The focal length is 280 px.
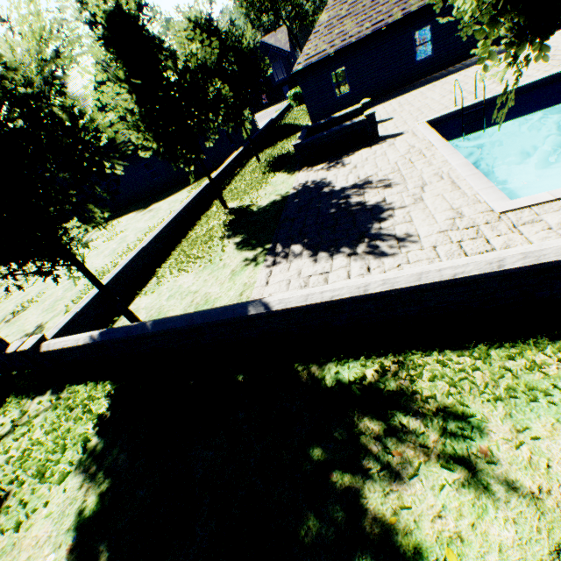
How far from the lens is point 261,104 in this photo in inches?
2384

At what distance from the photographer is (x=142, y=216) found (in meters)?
19.2

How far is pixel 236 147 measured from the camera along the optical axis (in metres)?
24.0

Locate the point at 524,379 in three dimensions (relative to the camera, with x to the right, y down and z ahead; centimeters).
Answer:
(260, 105, 299)

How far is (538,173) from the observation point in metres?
9.55

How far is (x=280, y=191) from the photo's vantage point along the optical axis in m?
11.4

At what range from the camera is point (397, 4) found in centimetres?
1627

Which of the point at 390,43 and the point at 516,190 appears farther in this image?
the point at 390,43

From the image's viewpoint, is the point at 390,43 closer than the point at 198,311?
No

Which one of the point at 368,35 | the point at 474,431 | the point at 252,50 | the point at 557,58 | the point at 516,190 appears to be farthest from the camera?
the point at 368,35

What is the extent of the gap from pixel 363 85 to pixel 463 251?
61.1ft

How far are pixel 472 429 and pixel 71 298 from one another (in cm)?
1348

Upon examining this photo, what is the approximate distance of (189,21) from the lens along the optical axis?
537 inches

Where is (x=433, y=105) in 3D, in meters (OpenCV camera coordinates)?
(6.71, -7.67, 12.30)

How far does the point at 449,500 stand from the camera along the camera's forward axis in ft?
8.19

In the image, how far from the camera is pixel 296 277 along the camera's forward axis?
6156mm

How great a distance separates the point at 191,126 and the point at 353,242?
831cm

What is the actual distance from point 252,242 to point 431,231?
493 cm

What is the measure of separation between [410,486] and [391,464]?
24cm

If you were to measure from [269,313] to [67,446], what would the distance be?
14.1 ft

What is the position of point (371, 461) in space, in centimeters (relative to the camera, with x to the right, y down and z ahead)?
(96, 191, 296)

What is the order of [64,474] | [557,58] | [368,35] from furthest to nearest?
[368,35] > [557,58] > [64,474]

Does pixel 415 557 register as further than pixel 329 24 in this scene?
No
